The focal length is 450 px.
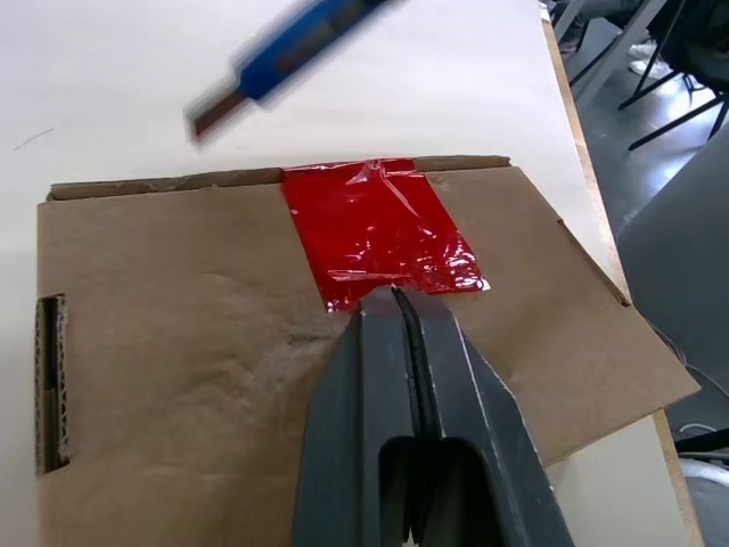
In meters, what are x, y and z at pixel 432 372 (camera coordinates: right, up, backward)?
(0.010, -0.014, -0.066)

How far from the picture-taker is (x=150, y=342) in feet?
0.315

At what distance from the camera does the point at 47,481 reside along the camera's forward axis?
74mm

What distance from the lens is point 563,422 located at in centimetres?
10.6

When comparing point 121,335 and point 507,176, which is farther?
point 507,176

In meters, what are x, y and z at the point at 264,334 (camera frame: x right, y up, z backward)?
(-0.022, -0.014, -0.102)

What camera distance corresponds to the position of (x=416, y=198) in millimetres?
149

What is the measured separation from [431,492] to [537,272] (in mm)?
95

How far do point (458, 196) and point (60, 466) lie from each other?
13.0cm

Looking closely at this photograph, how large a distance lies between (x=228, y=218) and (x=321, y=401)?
0.076 metres

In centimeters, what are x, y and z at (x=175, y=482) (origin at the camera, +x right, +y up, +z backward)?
(-3.3, -3.7, -7.9)

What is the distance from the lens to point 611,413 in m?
0.110

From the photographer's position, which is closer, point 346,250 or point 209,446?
point 209,446

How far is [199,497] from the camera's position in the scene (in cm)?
7.8

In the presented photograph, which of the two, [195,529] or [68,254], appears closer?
[195,529]

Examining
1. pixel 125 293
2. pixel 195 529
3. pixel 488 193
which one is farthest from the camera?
pixel 488 193

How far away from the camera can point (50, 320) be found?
0.093m

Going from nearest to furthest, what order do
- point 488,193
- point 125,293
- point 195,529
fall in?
1. point 195,529
2. point 125,293
3. point 488,193

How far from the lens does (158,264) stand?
0.357 ft

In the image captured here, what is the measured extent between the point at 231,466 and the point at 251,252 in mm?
55

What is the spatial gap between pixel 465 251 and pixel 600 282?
4.4cm

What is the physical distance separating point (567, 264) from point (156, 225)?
0.402ft

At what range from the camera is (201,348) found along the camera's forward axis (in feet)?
0.320
